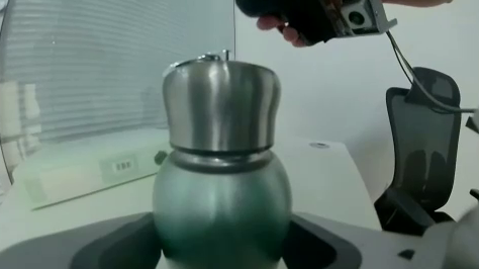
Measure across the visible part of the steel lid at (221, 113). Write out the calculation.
Real span ≈ 4.5 cm
Endpoints: (221, 57), (221, 155)
Span in pixels = 155 − 57 = 98 px
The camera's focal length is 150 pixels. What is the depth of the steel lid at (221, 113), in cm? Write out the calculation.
Depth = focal length × real span ÷ span in pixels = 150 × 4.5 ÷ 98 = 6.9 cm
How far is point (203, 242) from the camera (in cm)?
7.0
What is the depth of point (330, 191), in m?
0.196
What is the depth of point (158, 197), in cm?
8.2
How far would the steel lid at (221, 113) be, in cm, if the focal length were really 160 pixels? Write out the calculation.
Depth = focal length × real span ÷ span in pixels = 160 × 4.5 ÷ 98 = 7.3 cm
